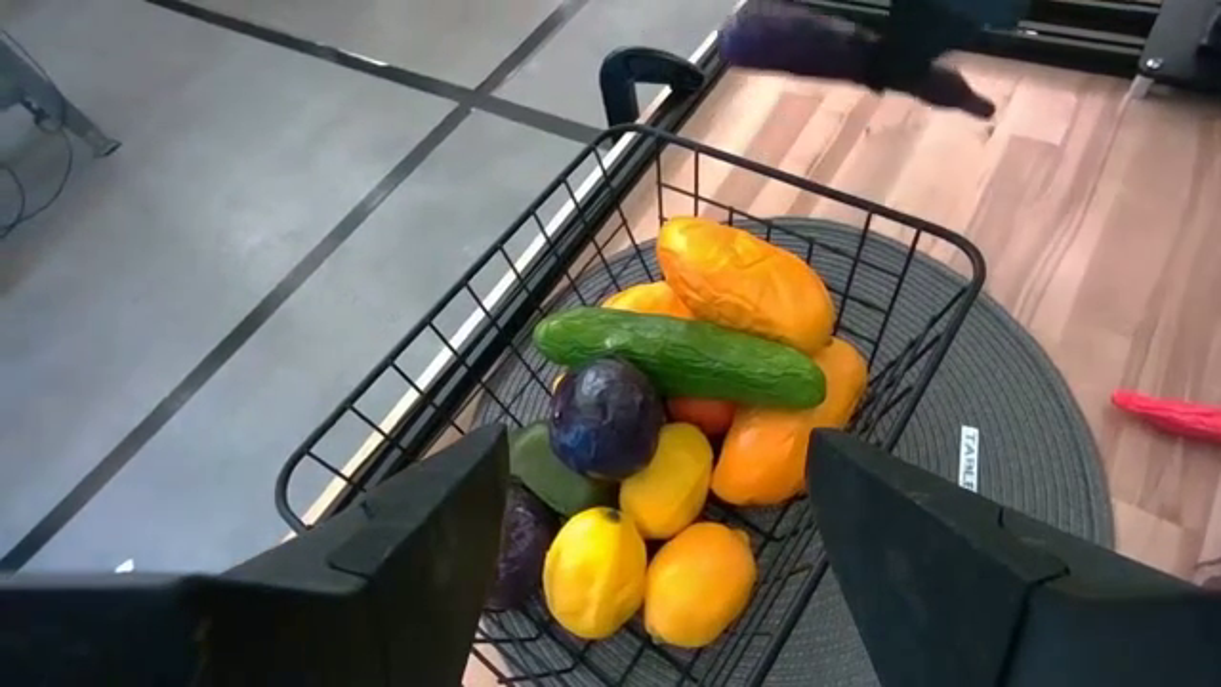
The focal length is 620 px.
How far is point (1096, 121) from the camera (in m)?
0.464
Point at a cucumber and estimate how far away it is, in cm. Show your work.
Position in the image: (706, 361)
Edges: (533, 333), (822, 382)
Size in pixels = sqrt((822 - 533)^2 + (382 - 333)^2) = 293 px
True size: about 16.4 cm
Distance from the camera = focal length * true size / size in pixels = 620 * 16.4 / 293 = 34.7 cm
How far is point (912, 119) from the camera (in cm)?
50.1
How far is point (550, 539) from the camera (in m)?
0.334
